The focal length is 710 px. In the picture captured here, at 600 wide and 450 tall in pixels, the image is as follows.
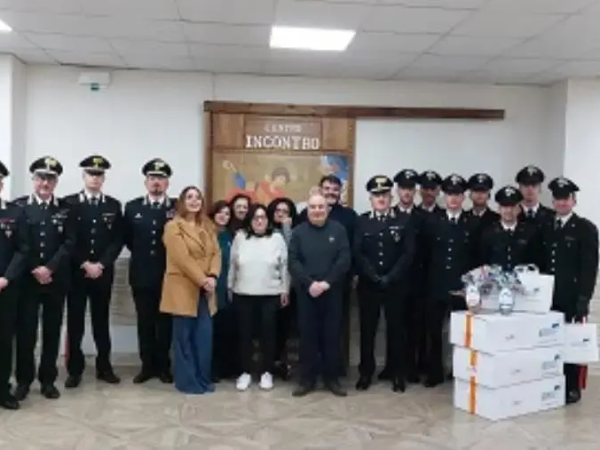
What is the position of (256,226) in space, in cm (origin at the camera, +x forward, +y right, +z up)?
(539, -33, -1)

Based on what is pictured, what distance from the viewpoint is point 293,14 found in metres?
4.55

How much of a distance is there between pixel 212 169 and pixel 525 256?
282 cm

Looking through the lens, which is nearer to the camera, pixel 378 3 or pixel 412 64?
pixel 378 3

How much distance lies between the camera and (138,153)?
21.3 ft

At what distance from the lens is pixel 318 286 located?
5158 mm

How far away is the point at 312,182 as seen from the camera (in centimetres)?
663

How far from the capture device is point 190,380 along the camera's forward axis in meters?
5.25

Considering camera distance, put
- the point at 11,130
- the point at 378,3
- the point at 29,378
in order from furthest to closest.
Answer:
the point at 11,130 > the point at 29,378 > the point at 378,3

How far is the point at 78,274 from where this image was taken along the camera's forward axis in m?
5.29

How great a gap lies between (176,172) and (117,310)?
4.48 feet

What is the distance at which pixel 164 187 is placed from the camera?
562cm

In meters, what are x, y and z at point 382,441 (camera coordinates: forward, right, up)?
(4.30, 0.49, -1.31)

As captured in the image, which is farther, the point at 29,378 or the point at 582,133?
the point at 582,133

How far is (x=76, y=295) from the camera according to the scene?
17.4 feet

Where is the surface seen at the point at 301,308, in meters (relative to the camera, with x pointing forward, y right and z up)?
(5.30, 0.01, -0.62)

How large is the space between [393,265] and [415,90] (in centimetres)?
214

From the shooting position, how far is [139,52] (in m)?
5.75

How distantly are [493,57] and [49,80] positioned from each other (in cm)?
386

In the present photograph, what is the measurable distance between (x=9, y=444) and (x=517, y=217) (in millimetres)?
3990

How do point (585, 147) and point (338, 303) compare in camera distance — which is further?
point (585, 147)

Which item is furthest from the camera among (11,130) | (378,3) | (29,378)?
(11,130)

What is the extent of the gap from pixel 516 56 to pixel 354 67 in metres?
1.34
